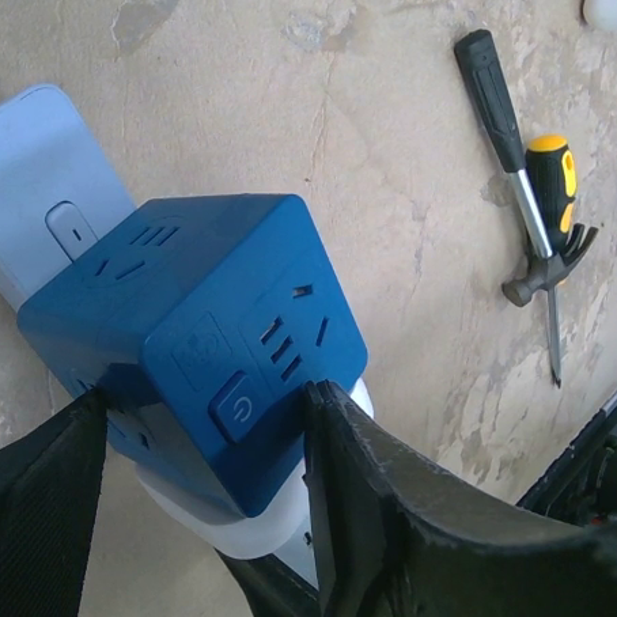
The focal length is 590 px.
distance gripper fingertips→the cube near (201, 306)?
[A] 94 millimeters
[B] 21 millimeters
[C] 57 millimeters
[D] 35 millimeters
D
